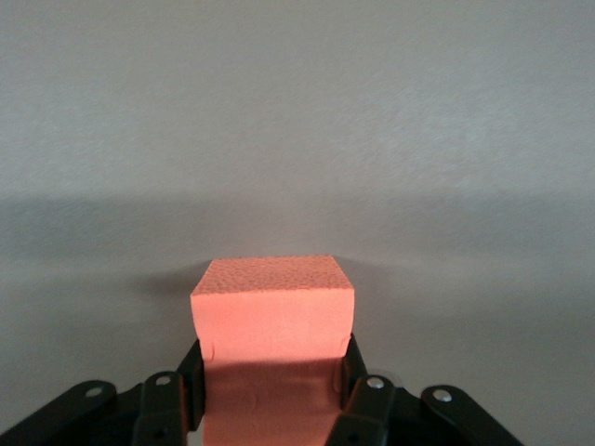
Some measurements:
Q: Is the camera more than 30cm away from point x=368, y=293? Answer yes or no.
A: No
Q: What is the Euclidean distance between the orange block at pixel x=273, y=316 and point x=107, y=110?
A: 12.2cm
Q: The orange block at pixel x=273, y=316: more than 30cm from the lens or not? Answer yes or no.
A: No
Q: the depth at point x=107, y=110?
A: 16.5cm
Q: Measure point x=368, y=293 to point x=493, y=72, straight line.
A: 12.4cm
